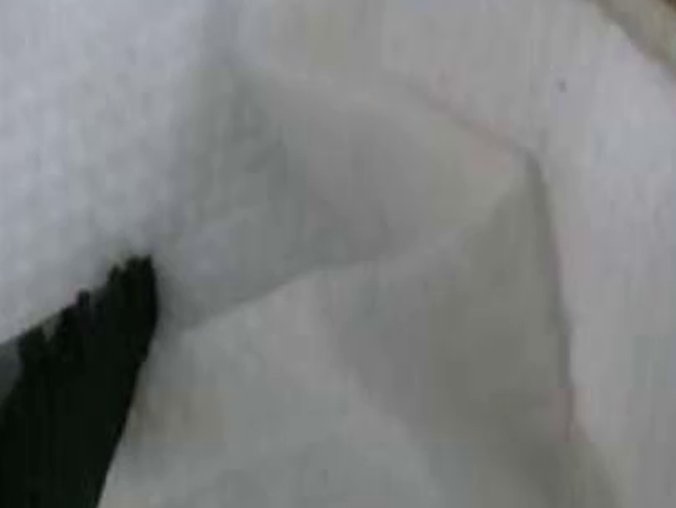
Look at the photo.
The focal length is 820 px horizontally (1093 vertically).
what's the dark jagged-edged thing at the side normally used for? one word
gripping
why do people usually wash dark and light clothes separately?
so dye from the dark clothes doesn't bleed onto the light ones.
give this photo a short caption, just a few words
dark gripper tip against creased pale material
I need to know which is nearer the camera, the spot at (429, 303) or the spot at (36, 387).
spot at (36, 387)
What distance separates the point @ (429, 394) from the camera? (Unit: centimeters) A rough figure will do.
13
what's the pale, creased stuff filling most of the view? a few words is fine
soft white material, looks like cloth
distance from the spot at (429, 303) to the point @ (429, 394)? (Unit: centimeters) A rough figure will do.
1
